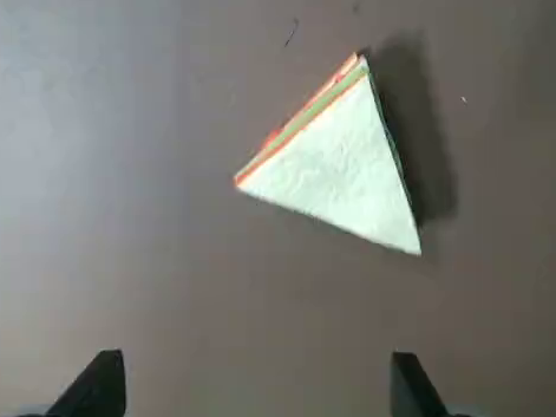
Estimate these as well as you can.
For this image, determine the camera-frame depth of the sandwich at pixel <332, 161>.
12.1 in
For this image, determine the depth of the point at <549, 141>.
13.0 in
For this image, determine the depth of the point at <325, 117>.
11.5 in
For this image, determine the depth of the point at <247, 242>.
15.6 in
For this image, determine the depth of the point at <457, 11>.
11.7 in
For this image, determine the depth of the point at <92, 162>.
14.6 in
